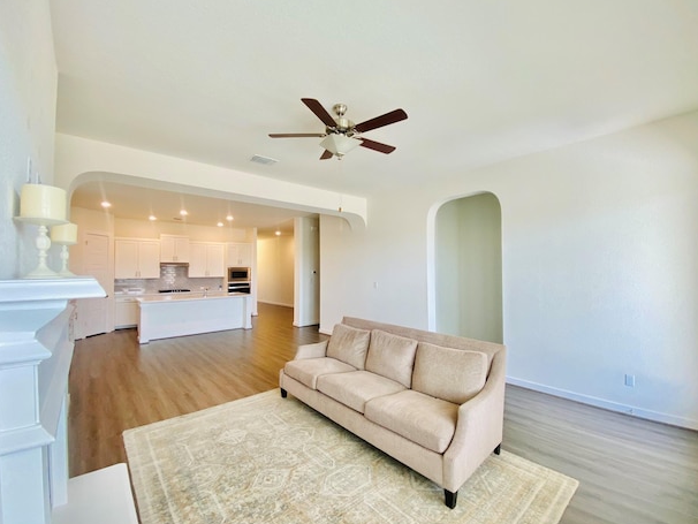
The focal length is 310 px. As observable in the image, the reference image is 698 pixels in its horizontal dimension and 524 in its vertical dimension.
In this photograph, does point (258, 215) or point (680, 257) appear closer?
point (680, 257)

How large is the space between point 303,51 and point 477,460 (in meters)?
2.98

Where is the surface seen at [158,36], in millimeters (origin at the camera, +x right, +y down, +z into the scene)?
(-1173, -1386, 1889)

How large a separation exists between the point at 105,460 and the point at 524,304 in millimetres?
4471

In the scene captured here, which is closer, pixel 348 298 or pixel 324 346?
pixel 324 346

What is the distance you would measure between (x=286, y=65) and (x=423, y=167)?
2592 millimetres

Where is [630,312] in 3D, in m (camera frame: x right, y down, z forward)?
(2.86, 0.52, 3.17)

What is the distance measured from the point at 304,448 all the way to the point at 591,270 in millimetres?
3447

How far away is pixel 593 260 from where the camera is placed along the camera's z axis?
3385 millimetres

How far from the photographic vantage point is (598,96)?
8.49ft

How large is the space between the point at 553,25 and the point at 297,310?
6.93m

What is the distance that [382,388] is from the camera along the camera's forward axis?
266 centimetres

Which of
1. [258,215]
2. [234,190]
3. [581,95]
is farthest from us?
[258,215]

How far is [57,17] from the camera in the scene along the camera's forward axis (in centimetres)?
174

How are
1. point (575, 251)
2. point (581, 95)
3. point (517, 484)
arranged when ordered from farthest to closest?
point (575, 251)
point (581, 95)
point (517, 484)

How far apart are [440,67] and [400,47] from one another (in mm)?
368

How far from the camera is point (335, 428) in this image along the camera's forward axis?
2.82 meters

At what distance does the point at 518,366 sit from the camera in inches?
155

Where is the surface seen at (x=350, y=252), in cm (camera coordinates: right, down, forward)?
(3, -19, 641)

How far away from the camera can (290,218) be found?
27.0ft

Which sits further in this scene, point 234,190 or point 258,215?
point 258,215

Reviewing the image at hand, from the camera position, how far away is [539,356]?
376 cm

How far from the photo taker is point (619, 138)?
3247mm
